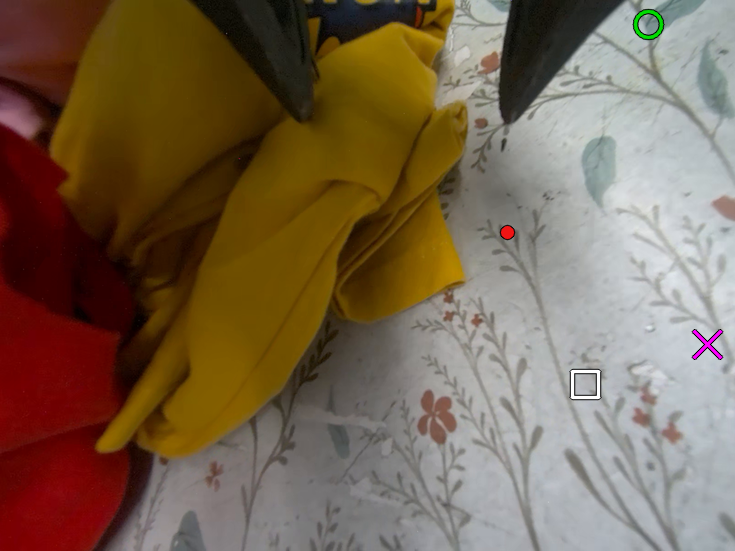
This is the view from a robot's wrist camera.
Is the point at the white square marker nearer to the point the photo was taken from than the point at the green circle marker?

yes

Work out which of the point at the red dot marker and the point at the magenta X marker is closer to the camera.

the point at the magenta X marker

